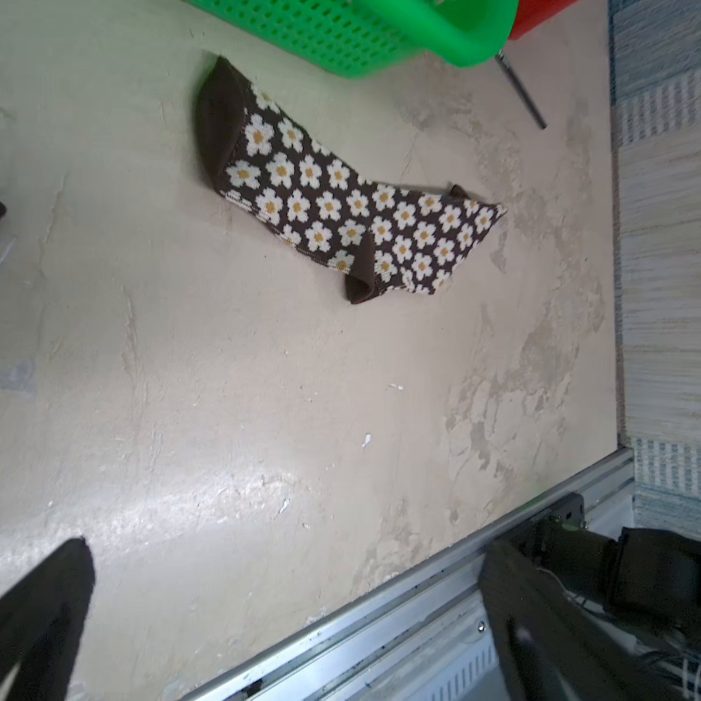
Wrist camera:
(1) For the fingers to point straight at the green perforated plastic basket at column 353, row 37, how much horizontal and vertical travel is needed? Use a full sentence.
Solution: Getting the TCP in line with the green perforated plastic basket takes 1.3 in right and 5.2 in up.
(2) alignment move for the daisy sock at column 392, row 235? Use a full sentence.
Solution: Aligning the claw with the daisy sock at column 392, row 235 in the end effector's frame takes 2.9 in right and 0.7 in up.
(3) How far forward is the daisy sock at column 392, row 235, measured from the fingertips along where the gripper points? Use a full sentence.
Solution: Counting only the direction the gripper points, the daisy sock at column 392, row 235 is ahead of the jaw tips by 9.7 in.
